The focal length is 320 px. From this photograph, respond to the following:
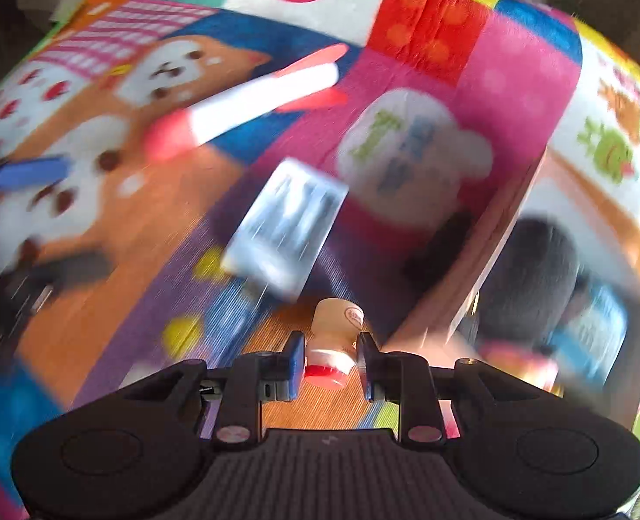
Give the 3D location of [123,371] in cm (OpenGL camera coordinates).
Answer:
(-11.1, -6.3, -15.2)

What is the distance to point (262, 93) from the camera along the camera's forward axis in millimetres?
217

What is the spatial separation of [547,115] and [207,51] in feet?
1.101

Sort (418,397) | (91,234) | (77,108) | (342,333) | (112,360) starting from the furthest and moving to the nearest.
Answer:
(77,108)
(91,234)
(112,360)
(342,333)
(418,397)

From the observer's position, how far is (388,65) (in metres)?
0.277

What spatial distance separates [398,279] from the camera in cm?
21.2

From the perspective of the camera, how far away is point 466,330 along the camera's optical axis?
0.136 meters

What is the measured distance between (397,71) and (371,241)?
0.187 m

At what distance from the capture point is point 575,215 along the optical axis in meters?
0.216

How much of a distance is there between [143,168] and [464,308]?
22.1 cm

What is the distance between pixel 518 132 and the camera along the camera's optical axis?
0.244 meters

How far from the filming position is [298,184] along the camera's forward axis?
207 mm

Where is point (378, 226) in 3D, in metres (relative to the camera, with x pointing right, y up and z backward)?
(0.041, 0.023, -0.225)

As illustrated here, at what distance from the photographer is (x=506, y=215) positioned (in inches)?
6.94

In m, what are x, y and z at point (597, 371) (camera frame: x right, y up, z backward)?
(0.213, -0.086, -0.170)

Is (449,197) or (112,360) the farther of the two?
(449,197)

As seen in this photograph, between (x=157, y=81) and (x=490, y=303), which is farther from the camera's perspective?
(x=157, y=81)

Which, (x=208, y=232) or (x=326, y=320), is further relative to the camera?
(x=208, y=232)

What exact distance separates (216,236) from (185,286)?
3.7 cm

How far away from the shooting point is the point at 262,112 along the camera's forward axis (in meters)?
0.226

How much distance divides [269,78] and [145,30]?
22.1 cm

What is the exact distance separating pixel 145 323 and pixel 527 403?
18.3 cm

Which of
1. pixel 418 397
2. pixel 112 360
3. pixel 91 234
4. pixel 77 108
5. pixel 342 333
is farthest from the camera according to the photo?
pixel 77 108
